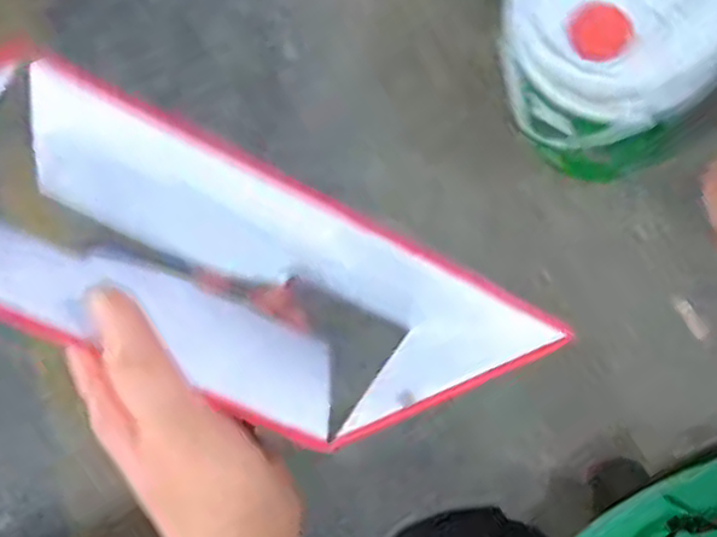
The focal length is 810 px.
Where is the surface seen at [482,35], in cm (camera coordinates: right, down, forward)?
(22.4, -40.9, 142.2)

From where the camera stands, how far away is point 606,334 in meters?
1.367

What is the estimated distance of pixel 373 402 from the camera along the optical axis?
0.336 metres

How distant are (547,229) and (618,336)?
0.225 metres

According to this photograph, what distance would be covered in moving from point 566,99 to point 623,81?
8.0 centimetres

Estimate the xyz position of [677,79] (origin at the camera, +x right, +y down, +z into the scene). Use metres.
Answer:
(0.435, -0.259, 1.051)

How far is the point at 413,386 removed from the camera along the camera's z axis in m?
0.339

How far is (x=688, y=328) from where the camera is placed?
49.76 inches

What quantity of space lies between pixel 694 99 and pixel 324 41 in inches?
28.19

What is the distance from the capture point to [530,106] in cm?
120.1

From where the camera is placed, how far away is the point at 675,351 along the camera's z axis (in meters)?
1.286

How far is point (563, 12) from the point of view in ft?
3.352

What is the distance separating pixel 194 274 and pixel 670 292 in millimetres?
1072

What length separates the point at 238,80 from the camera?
1.557m

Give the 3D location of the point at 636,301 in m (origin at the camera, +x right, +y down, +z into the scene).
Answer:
(0.477, 0.055, 1.319)

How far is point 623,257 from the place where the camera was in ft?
4.320
